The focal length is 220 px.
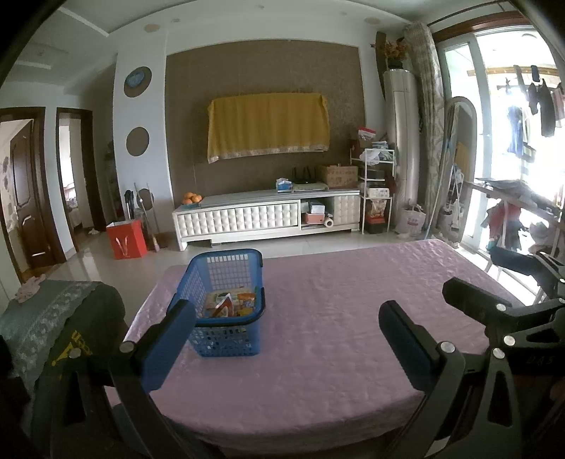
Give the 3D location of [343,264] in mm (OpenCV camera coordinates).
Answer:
(185, 88, 680)

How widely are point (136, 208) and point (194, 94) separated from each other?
1302 millimetres

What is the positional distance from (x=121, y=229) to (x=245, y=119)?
154.7 cm

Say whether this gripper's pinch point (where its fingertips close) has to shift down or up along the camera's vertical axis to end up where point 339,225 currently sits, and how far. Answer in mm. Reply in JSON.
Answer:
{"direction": "up", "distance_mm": 144}

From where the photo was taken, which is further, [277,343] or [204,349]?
[277,343]

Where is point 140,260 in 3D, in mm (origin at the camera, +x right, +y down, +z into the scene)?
(-1369, 219, 1688)

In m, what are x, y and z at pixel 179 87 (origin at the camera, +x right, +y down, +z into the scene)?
(-1.081, -1.519, 1.592)

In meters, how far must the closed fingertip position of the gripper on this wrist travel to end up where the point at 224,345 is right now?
0.291

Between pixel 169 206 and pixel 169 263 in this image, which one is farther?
pixel 169 206

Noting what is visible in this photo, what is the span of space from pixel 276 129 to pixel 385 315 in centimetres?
203.4

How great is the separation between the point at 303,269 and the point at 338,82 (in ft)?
6.865

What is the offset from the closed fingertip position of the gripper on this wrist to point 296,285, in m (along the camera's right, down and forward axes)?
(0.028, 0.098, 0.459)

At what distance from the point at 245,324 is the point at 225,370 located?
0.420ft

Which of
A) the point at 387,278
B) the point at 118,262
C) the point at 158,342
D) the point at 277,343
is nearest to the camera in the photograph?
the point at 158,342

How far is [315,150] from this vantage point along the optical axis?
77.04 inches

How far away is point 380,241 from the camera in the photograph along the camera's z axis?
1837mm

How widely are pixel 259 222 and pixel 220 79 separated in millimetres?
1499

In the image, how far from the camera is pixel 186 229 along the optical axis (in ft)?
5.857

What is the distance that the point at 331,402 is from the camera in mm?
267

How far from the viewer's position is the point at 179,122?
173.8 cm

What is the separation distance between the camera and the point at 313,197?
1952mm

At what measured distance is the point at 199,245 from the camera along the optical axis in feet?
6.290

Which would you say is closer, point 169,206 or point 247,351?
point 247,351

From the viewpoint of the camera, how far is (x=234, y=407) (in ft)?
0.866

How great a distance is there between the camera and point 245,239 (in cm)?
189.2

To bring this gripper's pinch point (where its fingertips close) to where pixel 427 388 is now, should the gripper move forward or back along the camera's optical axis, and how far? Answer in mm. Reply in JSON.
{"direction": "back", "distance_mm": 78}

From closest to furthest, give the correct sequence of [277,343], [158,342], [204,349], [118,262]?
[158,342]
[204,349]
[277,343]
[118,262]
